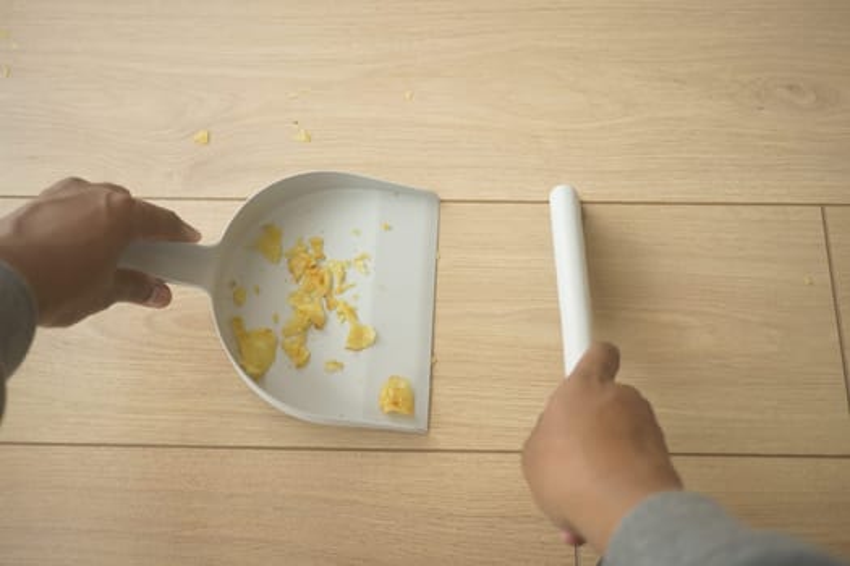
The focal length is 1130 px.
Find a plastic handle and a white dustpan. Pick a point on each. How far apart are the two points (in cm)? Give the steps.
Plastic handle: pixel (570, 274), depth ≈ 92.1 cm
White dustpan: pixel (371, 295), depth ≈ 96.5 cm
Difference across the image ≈ 16.6 cm
Depth difference = 96.5 - 92.1 = 4.4 cm
Total distance = sqrt(difference across the image^2 + depth difference^2) = sqrt(16.6^2 + 4.4^2) = 17.2 cm
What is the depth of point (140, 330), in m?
0.975
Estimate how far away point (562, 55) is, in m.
1.063
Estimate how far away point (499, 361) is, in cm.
95.8
